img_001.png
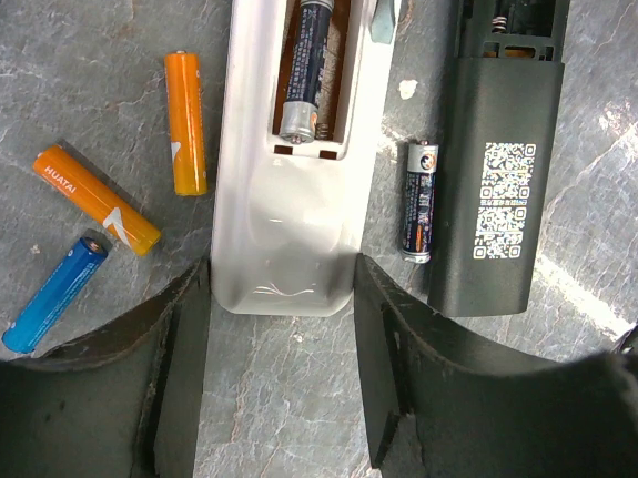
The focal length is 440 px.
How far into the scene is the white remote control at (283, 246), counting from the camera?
0.139 m
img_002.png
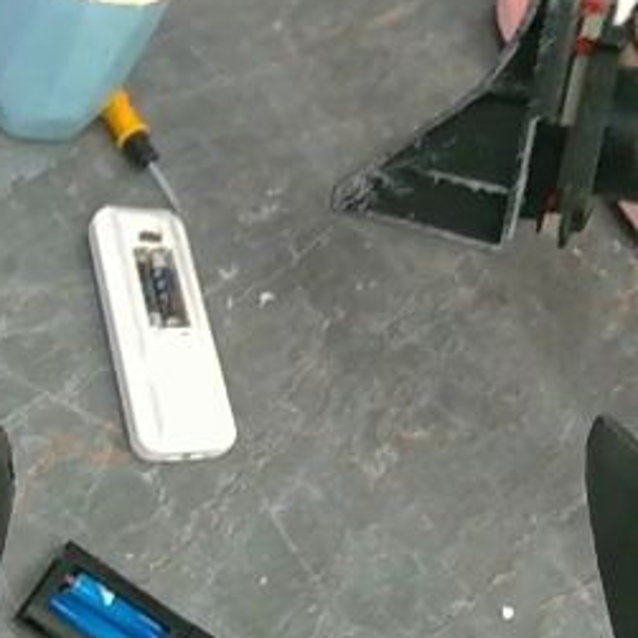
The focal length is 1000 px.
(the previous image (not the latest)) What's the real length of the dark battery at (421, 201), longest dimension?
0.042 m
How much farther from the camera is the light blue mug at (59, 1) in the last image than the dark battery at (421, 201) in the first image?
0.274 m
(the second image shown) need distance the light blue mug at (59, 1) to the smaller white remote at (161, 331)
0.152 m
